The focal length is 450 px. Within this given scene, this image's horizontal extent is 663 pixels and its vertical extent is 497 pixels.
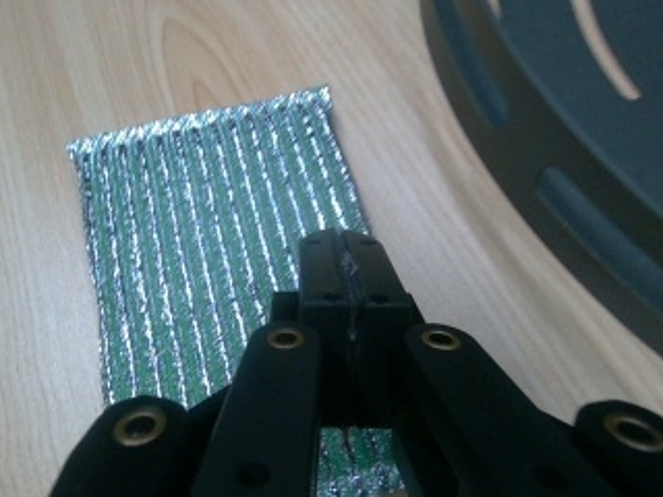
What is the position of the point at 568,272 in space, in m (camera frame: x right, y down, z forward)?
(0.077, 0.008, 0.153)

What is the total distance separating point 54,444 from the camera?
0.119m

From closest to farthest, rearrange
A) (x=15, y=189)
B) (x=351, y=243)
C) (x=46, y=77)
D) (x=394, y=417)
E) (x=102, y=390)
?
(x=394, y=417), (x=351, y=243), (x=102, y=390), (x=15, y=189), (x=46, y=77)

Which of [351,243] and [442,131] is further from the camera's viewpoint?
[442,131]

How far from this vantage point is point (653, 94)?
188 millimetres

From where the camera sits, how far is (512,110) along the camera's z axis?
14.4 centimetres

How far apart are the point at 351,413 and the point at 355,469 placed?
0.025 metres

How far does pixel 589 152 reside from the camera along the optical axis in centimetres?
12.7

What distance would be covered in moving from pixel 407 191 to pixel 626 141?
0.087 meters

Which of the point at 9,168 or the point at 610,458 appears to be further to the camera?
the point at 9,168

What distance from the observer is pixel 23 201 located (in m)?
0.149

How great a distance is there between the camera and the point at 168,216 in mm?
151

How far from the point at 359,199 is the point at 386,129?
0.108ft

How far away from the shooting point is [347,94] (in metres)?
0.178

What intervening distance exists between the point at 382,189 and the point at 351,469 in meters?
0.094

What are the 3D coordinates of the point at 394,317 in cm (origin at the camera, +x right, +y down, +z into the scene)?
(1.1, 1.2, 8.0)

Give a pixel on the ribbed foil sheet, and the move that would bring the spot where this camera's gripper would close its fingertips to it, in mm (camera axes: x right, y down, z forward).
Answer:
(206,259), offset (-40, -3, 32)

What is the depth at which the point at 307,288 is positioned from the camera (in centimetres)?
8.4
